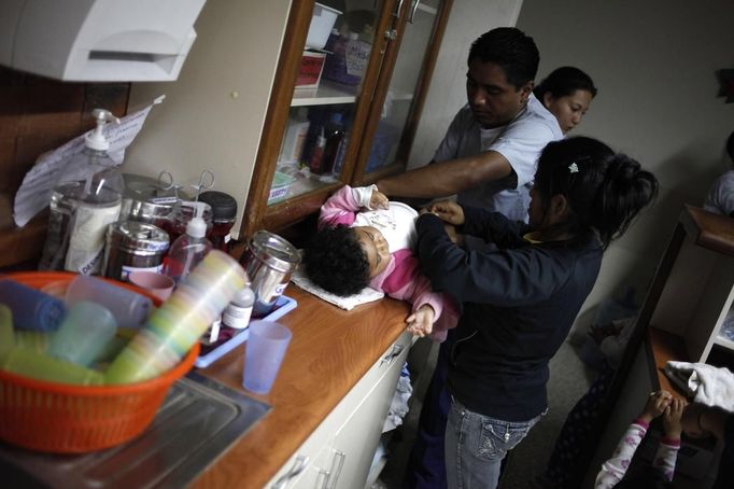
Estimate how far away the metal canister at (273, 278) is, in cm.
130.3
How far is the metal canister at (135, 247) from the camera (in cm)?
110.4
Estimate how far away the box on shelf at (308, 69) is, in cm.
166.8
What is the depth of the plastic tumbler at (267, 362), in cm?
107.1
